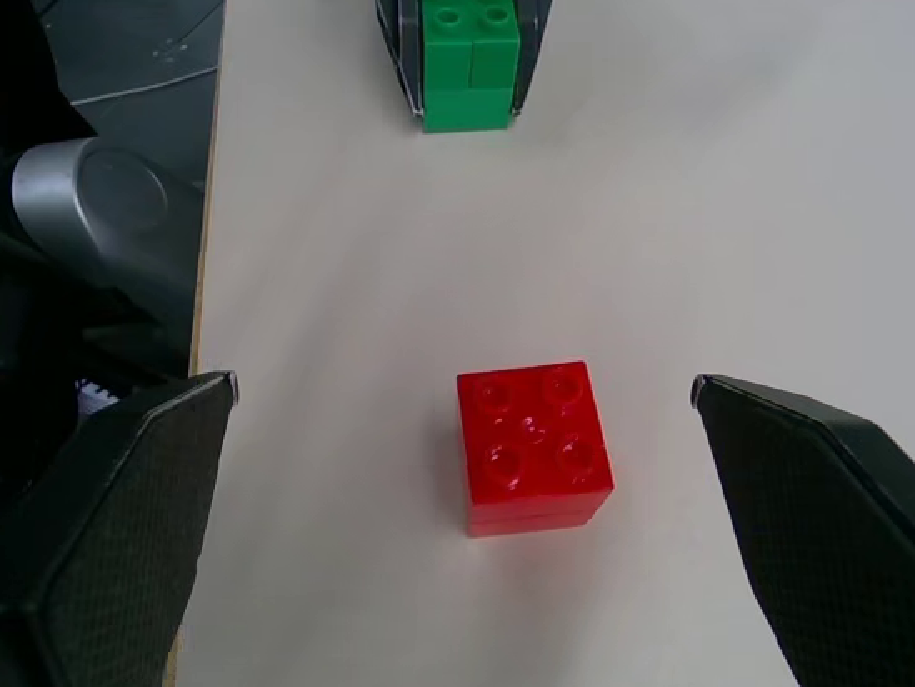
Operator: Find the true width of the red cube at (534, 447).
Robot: Maybe 3.1 cm.
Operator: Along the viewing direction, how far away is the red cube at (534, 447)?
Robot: Depth: 14.4 cm.
